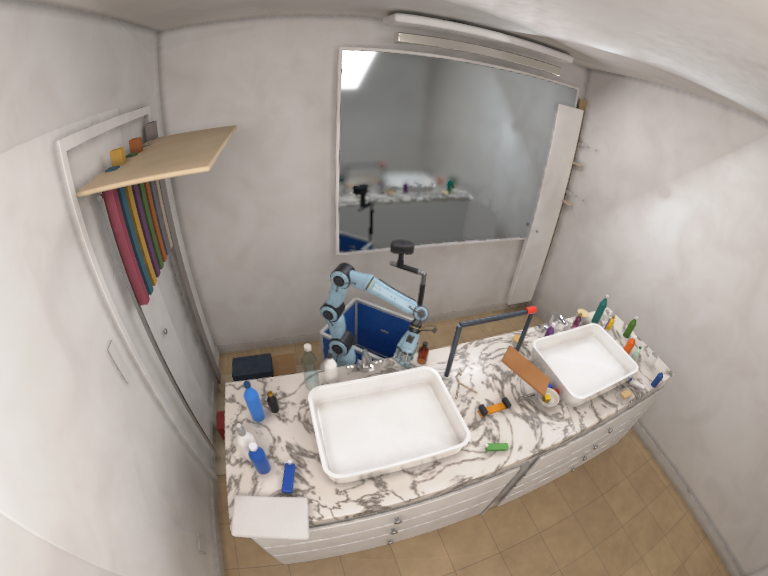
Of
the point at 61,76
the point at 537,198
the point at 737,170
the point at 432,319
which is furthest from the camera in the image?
the point at 432,319

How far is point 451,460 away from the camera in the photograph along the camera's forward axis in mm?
1334

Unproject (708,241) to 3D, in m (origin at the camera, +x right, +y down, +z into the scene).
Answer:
(2.284, -0.327, 1.649)

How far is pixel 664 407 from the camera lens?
6.821ft

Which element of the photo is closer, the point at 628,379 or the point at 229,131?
the point at 229,131

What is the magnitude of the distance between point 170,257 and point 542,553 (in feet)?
9.926

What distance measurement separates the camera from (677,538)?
145.2 cm

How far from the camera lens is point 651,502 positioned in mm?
1772

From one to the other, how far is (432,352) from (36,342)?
178.3cm

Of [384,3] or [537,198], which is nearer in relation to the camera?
[384,3]

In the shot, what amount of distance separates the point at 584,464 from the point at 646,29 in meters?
2.811

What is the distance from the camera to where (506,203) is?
2.871 metres

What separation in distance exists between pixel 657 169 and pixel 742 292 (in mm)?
1135

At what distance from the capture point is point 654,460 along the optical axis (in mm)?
2082

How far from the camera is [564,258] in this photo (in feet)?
10.477

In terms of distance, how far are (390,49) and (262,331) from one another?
250.0cm

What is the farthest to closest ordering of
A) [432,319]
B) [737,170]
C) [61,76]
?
[432,319]
[737,170]
[61,76]

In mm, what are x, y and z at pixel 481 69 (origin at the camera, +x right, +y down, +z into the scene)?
(714, -1599, 2107)

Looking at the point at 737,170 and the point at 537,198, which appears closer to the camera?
the point at 737,170

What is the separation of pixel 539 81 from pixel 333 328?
2.479 m

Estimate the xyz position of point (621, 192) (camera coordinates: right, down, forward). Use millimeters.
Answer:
(2016, -811, 2370)

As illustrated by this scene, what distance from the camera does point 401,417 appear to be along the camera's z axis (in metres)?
1.506

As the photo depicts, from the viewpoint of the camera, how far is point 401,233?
2.741 meters
